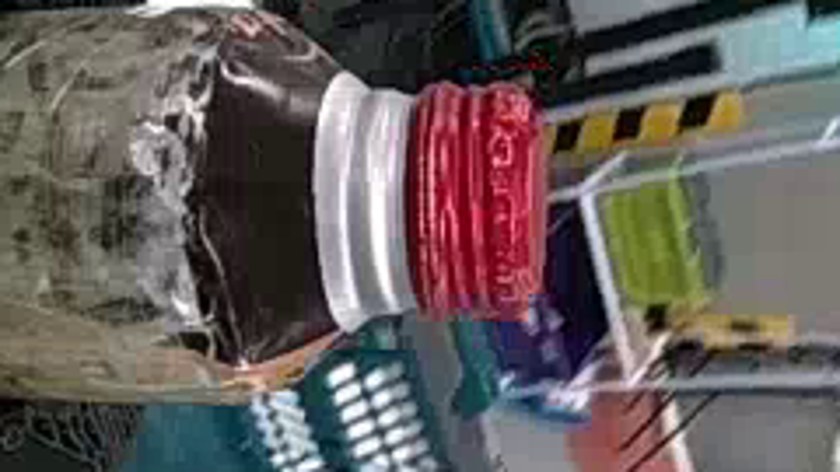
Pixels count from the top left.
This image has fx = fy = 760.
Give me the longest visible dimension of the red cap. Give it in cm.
Roughly 3.9 cm at its longest.
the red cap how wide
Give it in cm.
Probably around 2.4 cm.
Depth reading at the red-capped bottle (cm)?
It's about 11.4 cm away.
